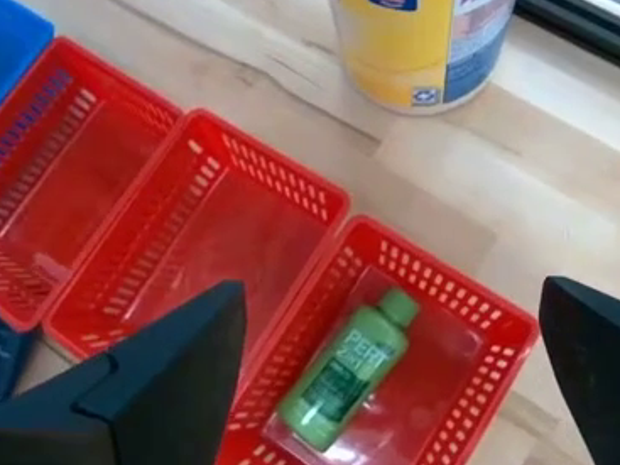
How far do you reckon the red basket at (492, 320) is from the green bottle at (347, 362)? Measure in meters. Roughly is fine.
~0.08 meters.

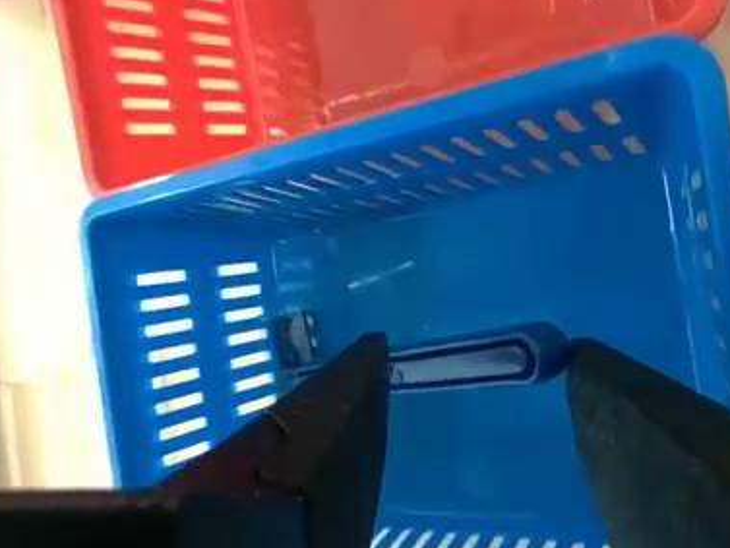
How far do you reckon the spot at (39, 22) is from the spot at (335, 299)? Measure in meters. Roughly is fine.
~0.19 meters.

